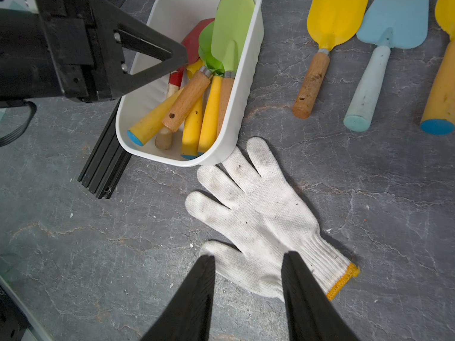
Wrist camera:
Question: If this image were projected onto a thin screen and watched from in front of the screen, would the shovel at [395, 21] appear to the right or left of the wooden handle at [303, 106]?
Answer: right

Question: Which of the two gets the larger horizontal pixel coordinate, the shovel or the glove?
Answer: the shovel

Question: From the camera's view, is it false that the wooden handle is to the left of the gripper?
Answer: yes

